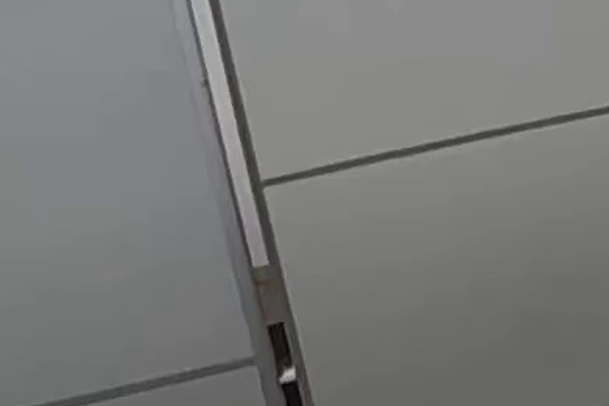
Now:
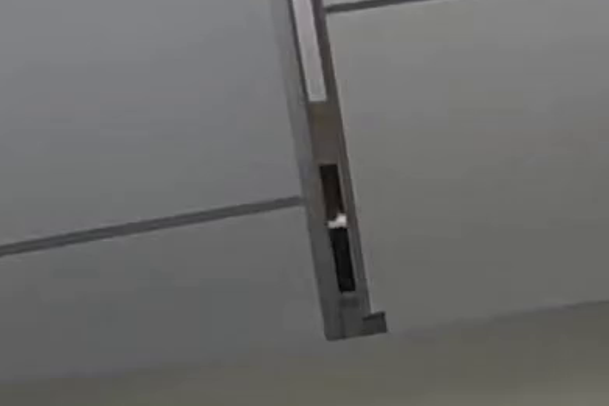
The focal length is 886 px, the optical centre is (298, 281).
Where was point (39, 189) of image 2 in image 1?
[8, 362]
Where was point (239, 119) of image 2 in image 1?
[188, 289]
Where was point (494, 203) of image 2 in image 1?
[431, 346]
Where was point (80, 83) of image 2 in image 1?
[41, 262]
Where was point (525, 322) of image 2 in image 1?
out of view
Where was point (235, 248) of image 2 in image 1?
out of view
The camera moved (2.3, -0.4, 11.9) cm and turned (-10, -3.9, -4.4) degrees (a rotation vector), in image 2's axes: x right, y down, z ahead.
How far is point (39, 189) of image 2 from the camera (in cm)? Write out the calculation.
Same point in image 1: (8, 362)
Lens distortion: too large to triangulate
Estimated depth ~ 149.6 cm
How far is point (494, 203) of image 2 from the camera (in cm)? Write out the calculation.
Same point in image 1: (431, 346)
Lens distortion: small
Without the rotation = (431, 346) rotated by (10, 3.9, 4.4) degrees = (494, 203)
Parallax in x = 494 - 494 = 0 px, too small to triangulate
Estimated depth ~ 147.1 cm
